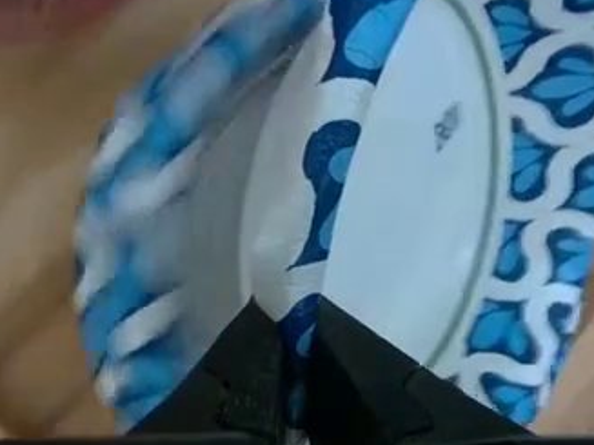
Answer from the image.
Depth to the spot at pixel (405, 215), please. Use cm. ~15.7 centimetres
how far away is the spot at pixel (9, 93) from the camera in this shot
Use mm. ~181 millimetres
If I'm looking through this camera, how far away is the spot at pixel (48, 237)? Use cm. ~18.5 centimetres
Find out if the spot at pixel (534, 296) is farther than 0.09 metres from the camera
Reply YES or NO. YES
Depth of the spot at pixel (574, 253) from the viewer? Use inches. ~7.2 inches
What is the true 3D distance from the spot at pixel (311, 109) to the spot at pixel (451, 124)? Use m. ~0.091 metres
